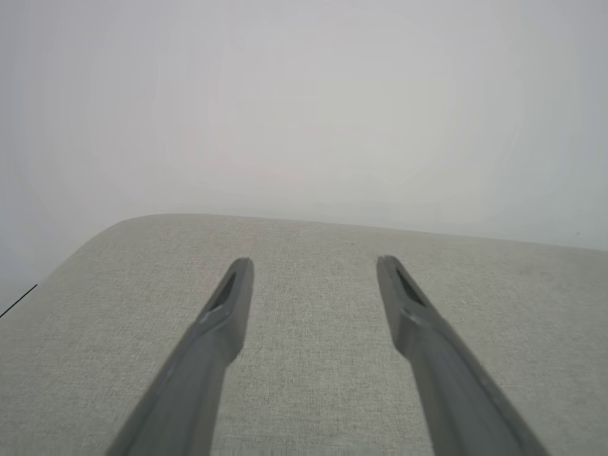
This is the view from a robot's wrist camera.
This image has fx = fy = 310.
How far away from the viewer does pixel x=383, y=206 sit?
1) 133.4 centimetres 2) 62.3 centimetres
2
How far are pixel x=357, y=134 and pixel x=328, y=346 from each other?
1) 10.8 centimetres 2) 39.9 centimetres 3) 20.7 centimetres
2
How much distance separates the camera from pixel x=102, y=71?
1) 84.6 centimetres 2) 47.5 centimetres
2
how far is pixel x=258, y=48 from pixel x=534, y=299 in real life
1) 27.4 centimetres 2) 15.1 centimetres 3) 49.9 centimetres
3
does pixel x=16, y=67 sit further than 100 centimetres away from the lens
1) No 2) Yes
1
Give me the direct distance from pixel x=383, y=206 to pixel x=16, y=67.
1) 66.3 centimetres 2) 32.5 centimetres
1
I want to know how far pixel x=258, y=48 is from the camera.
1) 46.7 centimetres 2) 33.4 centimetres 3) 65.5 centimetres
1
